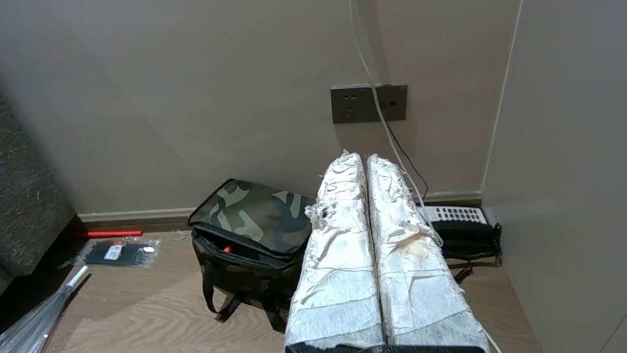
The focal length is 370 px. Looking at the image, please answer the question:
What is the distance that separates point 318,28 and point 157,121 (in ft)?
1.462

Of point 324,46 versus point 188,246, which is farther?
point 188,246

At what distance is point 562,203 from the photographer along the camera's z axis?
0.631m

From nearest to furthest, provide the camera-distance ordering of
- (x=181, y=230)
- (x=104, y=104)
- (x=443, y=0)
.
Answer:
(x=443, y=0) < (x=104, y=104) < (x=181, y=230)

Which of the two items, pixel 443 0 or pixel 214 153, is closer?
pixel 443 0

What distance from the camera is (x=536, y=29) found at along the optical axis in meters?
0.692

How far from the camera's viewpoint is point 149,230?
112.3 cm

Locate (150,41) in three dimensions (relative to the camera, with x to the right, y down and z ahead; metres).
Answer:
(-0.342, -0.282, 0.811)

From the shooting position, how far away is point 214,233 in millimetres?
855

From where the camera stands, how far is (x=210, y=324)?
857 millimetres

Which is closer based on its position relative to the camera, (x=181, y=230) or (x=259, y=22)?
(x=259, y=22)

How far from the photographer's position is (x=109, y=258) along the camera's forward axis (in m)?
1.053

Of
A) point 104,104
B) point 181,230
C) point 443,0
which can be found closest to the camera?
point 443,0

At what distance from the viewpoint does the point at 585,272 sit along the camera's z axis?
1.876ft

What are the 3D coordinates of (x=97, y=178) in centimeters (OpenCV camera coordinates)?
(-58.3, 0.6, 103.5)

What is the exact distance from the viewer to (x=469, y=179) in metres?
1.004

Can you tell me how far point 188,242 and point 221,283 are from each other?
0.233 meters

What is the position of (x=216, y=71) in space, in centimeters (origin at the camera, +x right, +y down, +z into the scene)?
(-21.3, -23.1, 84.4)

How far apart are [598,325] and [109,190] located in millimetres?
1143

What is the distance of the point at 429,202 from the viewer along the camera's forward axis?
1.041 m

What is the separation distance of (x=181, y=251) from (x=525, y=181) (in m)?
0.888

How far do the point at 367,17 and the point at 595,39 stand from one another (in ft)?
1.328

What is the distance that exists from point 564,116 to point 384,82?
370 mm
